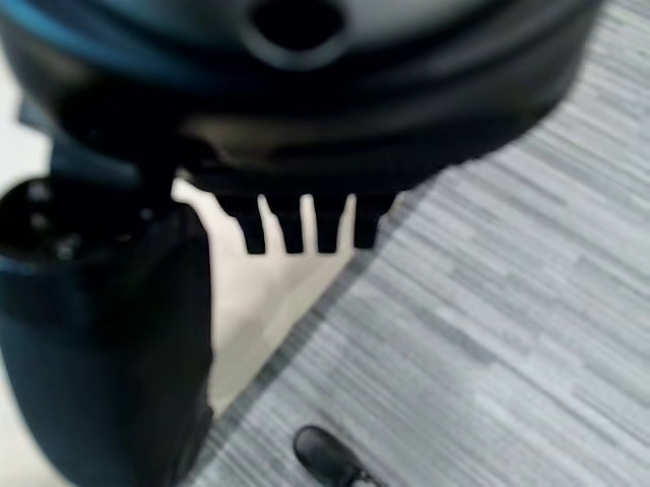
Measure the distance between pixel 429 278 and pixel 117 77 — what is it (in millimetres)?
681

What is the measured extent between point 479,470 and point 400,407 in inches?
6.56

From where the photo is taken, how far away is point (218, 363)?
33.4 cm

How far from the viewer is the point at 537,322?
634mm

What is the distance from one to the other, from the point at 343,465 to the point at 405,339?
0.819 ft

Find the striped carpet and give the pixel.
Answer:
(528, 324)

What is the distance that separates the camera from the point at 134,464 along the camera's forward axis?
0.087m

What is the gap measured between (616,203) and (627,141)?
224mm

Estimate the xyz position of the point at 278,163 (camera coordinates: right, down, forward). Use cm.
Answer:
(-0.9, -1.8, 6.1)

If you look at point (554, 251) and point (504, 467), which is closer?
point (504, 467)

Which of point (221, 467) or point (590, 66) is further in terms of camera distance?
point (590, 66)

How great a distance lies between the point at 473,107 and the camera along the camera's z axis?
0.172ft

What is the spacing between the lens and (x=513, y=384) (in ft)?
1.933

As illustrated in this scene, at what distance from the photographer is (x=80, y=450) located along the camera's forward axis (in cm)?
7.8

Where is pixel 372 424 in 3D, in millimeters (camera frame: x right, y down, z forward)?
(89, 318, 566)

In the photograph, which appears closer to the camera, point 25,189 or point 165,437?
point 25,189

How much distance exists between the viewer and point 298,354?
1.999ft

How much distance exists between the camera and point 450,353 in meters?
0.609
